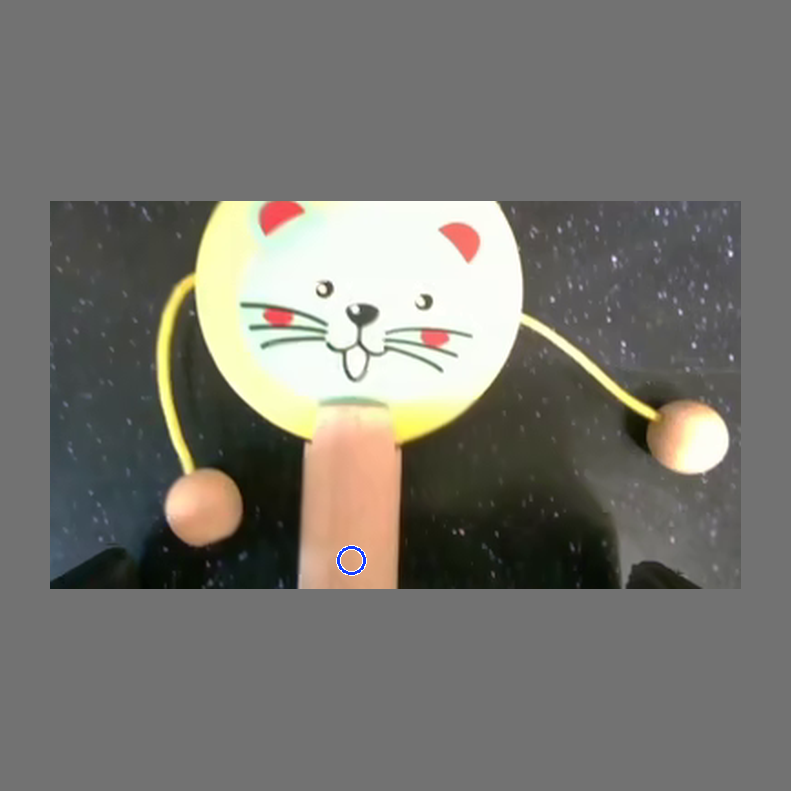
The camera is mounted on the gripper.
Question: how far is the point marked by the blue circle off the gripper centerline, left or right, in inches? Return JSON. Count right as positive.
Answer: {"right_in": -0.2}

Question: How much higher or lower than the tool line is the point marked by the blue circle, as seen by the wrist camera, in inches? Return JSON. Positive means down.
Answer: {"down_in": -0.4}

